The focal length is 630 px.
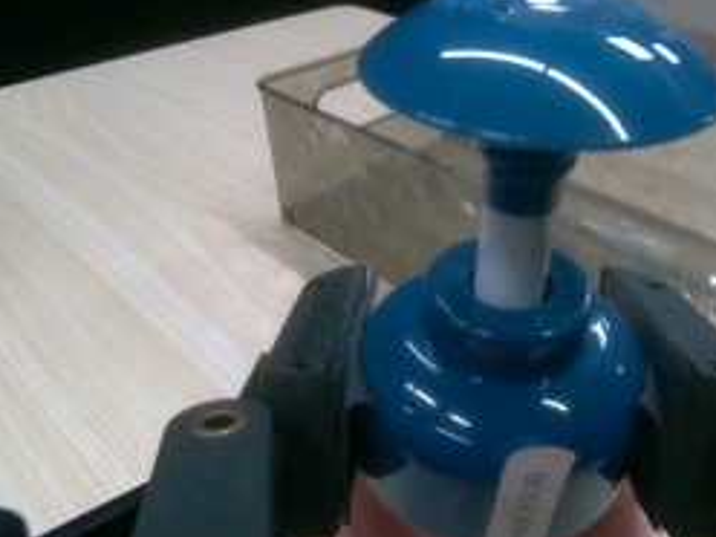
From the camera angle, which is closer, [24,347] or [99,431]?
[99,431]

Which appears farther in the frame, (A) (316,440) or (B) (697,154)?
(B) (697,154)

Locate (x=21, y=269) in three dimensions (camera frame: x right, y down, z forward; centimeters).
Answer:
(-16.3, 0.1, 32.4)

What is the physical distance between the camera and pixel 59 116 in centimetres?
46.8

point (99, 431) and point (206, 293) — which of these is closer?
point (99, 431)

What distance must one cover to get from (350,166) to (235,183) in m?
0.129

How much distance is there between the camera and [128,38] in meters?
1.015

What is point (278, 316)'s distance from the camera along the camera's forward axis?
28.7 cm

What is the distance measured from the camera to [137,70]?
1.762 feet

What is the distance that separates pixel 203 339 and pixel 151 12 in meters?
0.905

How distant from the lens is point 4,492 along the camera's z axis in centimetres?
22.4

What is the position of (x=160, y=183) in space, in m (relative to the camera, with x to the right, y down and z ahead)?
(-0.116, -0.051, 0.388)

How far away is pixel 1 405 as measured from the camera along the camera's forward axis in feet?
0.837

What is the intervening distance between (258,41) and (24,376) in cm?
41.2

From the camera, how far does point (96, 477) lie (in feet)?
0.741

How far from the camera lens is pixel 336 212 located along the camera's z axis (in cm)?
30.2

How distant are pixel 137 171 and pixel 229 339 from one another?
6.77 inches
